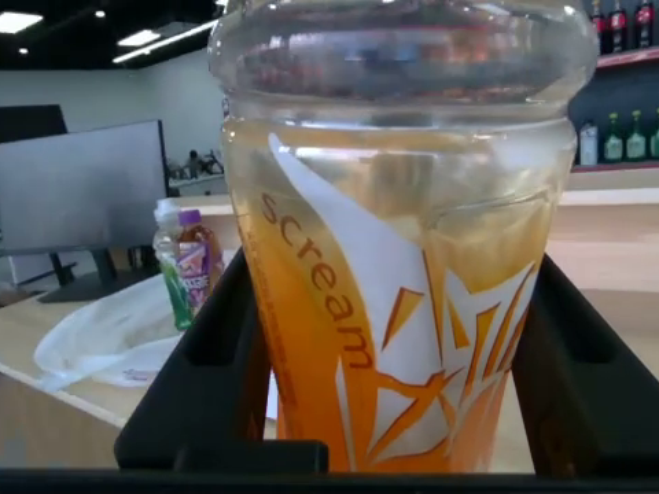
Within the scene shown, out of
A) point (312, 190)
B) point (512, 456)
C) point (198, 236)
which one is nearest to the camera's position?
point (312, 190)

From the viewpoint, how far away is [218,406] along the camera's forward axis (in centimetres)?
7.2

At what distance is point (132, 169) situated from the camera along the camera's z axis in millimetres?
1084

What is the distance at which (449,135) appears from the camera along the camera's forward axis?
67 millimetres

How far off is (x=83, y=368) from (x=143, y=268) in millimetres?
633

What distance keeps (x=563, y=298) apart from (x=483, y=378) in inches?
0.97

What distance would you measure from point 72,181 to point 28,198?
0.170m

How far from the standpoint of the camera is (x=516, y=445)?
1.272ft

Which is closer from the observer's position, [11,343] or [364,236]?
[364,236]

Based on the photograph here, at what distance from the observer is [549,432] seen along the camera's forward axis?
0.259ft

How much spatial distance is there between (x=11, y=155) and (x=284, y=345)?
144.4 cm

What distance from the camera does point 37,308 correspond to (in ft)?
3.641

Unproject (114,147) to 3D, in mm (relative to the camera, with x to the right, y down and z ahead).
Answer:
(-508, -237, 1100)

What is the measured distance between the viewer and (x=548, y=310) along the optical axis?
0.091 meters

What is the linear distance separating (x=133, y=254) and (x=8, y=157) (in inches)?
16.28

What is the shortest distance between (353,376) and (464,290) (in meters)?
0.025

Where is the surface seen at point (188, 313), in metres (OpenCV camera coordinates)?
(-0.220, 0.106, 0.727)

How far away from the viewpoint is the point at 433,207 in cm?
6.9

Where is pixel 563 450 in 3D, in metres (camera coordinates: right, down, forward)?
(0.039, 0.034, 0.073)

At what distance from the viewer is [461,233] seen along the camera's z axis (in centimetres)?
7.1

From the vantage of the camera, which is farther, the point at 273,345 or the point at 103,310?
the point at 103,310

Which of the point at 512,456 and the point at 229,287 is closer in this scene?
the point at 229,287

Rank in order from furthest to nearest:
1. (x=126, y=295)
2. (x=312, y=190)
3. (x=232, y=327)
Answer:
(x=126, y=295)
(x=232, y=327)
(x=312, y=190)
